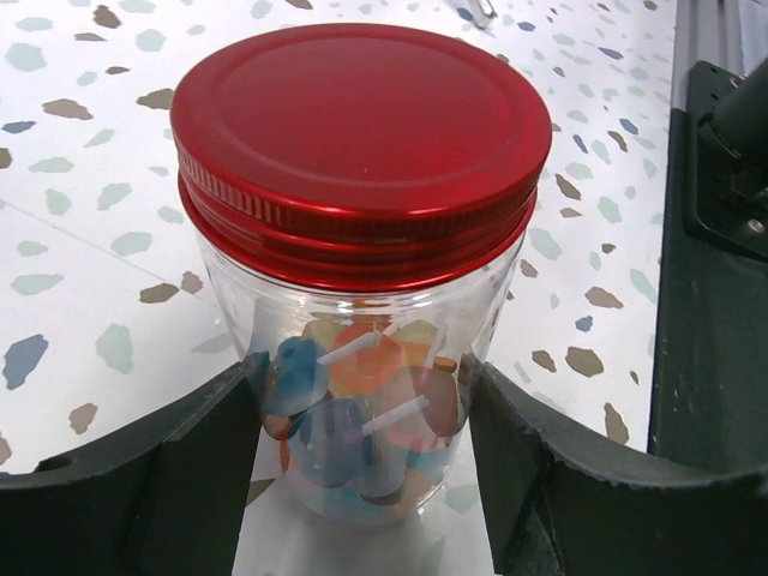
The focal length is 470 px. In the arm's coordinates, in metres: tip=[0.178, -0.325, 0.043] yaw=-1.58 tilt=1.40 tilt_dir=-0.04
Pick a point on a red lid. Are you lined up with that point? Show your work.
Red lid: pixel (358, 156)
Spot straight below the gripper: (365, 368)
Error right in the picture ≈ -0.017 m
Error up in the picture ≈ -0.005 m (measured in the arm's xy plane; from this camera angle, the point appears above the landing spot)
Picture right, in the arm's axes = (cos(yaw), sin(yaw)) = (cos(-1.58), sin(-1.58)) = (-0.009, -1.000)
Picture up, in the arm's axes = (-sin(yaw), cos(yaw)) = (1.000, -0.009)
Move = error right × picture right + error up × picture up = -0.017 × (-0.009, -1.000) + (-0.005) × (1.000, -0.009) = (-0.005, 0.017) m
Target = tip + move = (0.178, -0.325) + (-0.005, 0.017) = (0.173, -0.308) m
Length of the move = √((-0.005)² + 0.017²) = 0.018 m
Lined up (within 0.02 m)? 0.018 < 0.02, so yes
